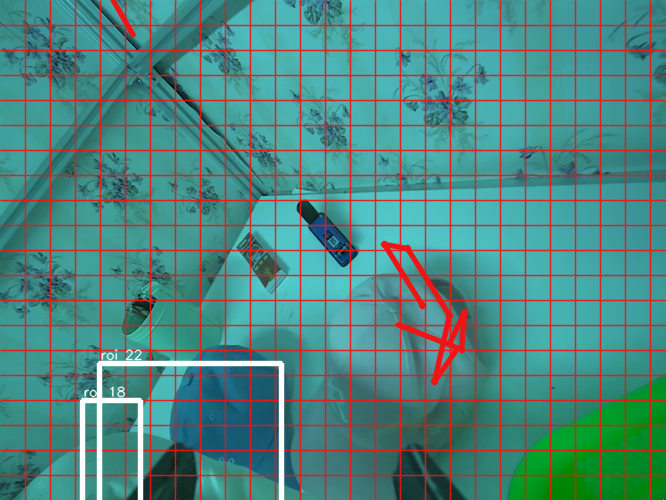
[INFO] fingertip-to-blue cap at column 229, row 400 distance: 40.2 cm
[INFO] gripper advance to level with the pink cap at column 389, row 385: 20.0 cm
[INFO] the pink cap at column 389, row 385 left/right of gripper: right
